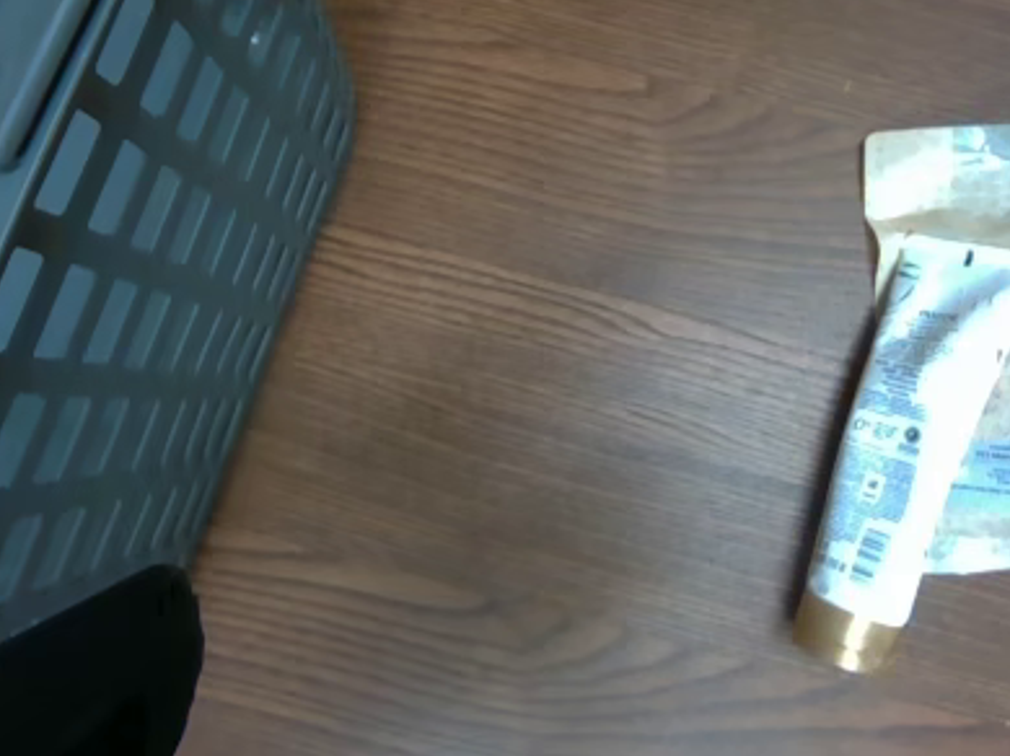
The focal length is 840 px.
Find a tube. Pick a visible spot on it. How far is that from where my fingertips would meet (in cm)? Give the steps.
Where the fingertips would meet: at (622, 616), depth ≈ 9.5 cm
Tube: at (964, 286), depth ≈ 41.6 cm
Ahead = object depth − fingertip depth = 41.6 − 9.5 = 32.1 cm
Right of the fingertips ≈ 16.6 cm
Down from the fingertips ≈ -5.0 cm
Total distance = √(ahead² + right² + down²) = √(32.1² + 16.6² + (-5.0)²) = 36.5 cm
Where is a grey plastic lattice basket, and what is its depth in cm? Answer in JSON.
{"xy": [76, 78], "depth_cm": 19.0}
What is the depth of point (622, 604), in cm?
42.3
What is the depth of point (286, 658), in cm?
41.8
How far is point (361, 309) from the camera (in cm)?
44.1
